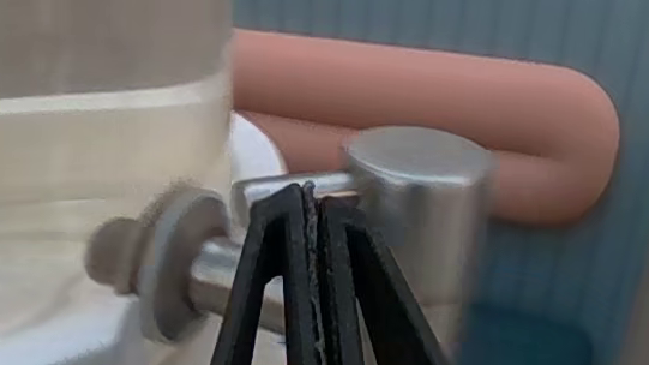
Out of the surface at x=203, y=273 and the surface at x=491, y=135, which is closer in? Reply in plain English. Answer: It's the surface at x=203, y=273.
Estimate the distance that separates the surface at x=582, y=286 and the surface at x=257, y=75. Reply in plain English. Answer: approx 575mm
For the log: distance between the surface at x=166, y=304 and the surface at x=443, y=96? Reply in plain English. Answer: The distance is about 979mm.
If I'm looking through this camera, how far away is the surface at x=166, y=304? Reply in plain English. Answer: The depth is 169mm.
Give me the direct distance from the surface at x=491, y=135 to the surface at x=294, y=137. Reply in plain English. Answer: Roughly 300mm in a straight line.
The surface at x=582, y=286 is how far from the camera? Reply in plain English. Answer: It's about 1193mm away.
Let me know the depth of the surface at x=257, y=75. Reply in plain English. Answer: It's 1194mm away.
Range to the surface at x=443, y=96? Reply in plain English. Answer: The surface at x=443, y=96 sits about 1118mm away.
